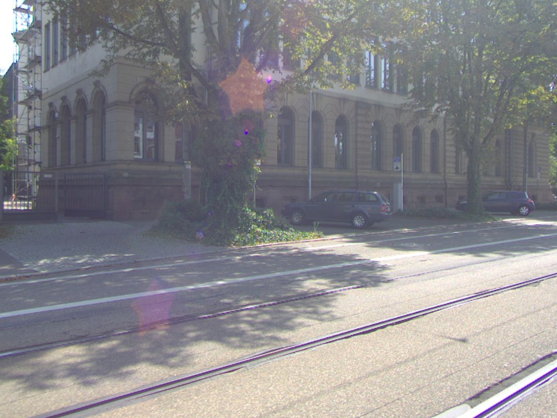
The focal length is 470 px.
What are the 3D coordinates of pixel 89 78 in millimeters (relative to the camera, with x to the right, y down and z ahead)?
(-8361, -5540, 19564)

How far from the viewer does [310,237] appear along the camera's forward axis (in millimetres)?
14140

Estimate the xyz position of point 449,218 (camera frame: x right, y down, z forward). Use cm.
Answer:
(744, 38, 2182)

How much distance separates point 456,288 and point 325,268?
86.9 inches

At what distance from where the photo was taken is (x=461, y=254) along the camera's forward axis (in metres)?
10.6

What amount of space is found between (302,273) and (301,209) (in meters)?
11.7

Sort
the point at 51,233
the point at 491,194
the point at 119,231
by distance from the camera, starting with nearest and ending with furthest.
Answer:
the point at 51,233 < the point at 119,231 < the point at 491,194

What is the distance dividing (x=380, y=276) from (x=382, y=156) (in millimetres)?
22991

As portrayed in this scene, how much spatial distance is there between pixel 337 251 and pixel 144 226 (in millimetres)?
7154

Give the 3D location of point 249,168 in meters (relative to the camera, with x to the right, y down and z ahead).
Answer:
(-0.92, -1.20, 14.26)

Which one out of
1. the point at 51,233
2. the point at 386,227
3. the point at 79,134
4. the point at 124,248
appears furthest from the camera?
the point at 79,134

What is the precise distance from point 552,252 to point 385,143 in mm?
19565

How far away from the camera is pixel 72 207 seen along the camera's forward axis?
1858 cm

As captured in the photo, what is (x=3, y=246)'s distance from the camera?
35.4ft

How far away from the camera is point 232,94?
1323 cm

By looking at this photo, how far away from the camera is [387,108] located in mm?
30109

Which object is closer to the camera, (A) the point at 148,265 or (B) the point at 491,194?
(A) the point at 148,265

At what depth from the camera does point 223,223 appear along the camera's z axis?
45.0 ft

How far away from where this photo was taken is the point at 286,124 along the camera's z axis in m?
24.8

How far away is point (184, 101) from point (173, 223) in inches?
152

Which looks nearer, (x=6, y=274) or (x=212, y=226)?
(x=6, y=274)

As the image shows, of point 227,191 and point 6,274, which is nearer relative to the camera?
point 6,274

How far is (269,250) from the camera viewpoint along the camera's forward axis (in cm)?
1130
